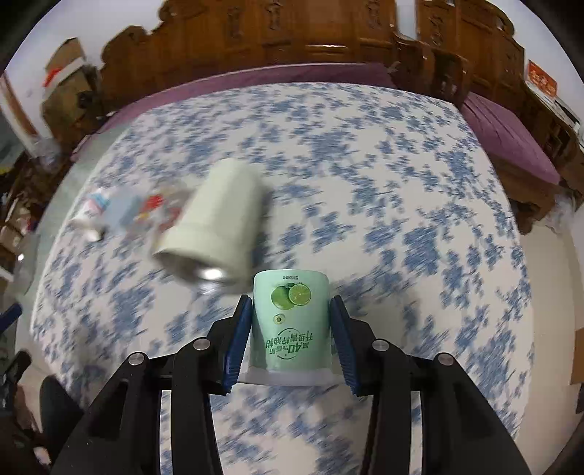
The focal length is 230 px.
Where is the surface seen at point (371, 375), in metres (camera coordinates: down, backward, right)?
(0.043, -0.062, 0.027)

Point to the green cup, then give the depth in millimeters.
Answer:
(291, 322), 107 millimeters

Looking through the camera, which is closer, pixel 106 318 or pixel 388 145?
pixel 106 318

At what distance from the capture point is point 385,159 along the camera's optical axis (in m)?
0.30

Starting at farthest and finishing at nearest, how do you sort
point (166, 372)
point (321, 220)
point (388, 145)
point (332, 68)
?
1. point (332, 68)
2. point (388, 145)
3. point (321, 220)
4. point (166, 372)

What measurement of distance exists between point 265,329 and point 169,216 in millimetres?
209

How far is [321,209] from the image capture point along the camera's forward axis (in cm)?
26.9

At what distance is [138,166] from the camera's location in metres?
0.39

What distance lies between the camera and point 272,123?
377 mm

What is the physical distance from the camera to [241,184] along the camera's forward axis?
0.722 feet

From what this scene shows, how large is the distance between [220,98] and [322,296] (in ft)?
1.96

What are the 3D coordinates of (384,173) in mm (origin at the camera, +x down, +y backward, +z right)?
(-102, -286, 132)

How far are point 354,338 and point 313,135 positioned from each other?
0.34 meters

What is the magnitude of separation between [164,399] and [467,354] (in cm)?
33.6

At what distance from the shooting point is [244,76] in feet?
2.74

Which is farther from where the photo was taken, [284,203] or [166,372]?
[284,203]

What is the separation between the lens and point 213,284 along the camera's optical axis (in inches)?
9.25

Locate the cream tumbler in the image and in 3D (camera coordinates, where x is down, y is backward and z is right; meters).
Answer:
(215, 227), at (-0.016, -0.179, -0.062)

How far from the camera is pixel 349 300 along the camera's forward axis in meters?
0.21
